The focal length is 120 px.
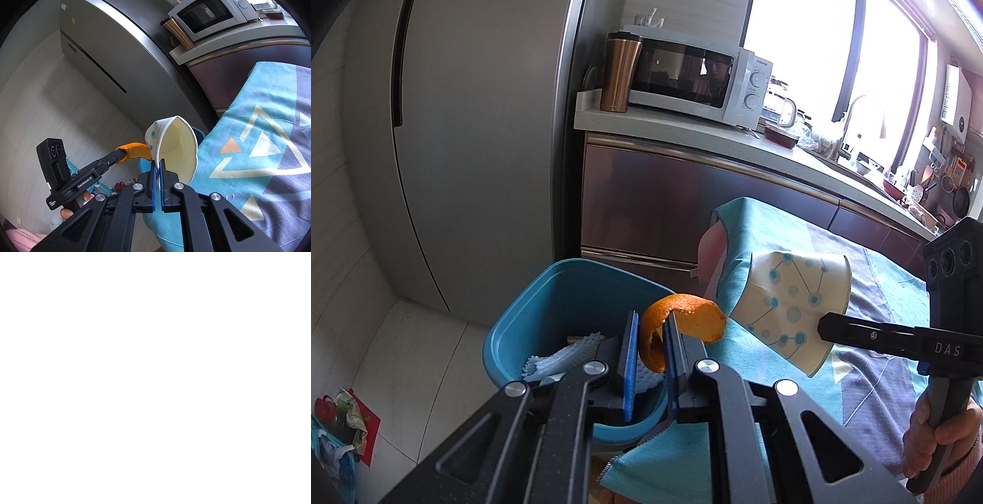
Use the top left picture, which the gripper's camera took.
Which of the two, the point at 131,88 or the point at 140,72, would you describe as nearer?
the point at 140,72

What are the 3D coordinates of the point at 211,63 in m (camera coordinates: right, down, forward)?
(0.241, -0.310, 0.413)

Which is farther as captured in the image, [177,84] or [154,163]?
[177,84]

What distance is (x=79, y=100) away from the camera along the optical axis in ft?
3.441

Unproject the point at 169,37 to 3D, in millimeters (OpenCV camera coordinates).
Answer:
(73, -539, 499)

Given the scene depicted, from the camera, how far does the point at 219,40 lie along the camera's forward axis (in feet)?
0.983

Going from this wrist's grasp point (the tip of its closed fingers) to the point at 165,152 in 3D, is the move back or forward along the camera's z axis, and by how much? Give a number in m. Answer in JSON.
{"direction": "forward", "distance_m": 0.030}

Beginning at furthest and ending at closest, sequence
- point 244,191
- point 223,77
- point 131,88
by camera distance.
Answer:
point 131,88
point 223,77
point 244,191

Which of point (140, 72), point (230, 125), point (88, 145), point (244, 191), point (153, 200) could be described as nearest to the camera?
point (153, 200)

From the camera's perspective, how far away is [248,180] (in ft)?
0.334

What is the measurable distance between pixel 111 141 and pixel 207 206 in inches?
52.28

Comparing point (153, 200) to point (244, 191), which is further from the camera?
point (244, 191)

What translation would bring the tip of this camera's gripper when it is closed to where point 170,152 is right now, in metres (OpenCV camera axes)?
(0.018, -0.012, 0.027)

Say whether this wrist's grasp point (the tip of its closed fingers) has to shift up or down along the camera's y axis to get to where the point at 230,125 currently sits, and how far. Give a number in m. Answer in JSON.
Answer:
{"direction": "up", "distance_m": 0.051}

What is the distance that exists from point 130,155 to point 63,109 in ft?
4.037

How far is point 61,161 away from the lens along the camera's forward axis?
16.3 cm

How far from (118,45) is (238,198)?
0.718 m

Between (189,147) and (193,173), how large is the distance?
0.033m

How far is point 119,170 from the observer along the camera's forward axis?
134.0cm

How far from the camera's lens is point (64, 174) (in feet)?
0.494

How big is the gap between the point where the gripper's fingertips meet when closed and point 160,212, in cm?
9.0

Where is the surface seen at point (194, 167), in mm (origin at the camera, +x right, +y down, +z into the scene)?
(45, 40, 134)

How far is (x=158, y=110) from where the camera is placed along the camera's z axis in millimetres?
854

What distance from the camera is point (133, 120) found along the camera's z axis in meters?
1.319

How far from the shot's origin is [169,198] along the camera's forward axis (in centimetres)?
7.0

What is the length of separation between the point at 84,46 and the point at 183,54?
2.395ft
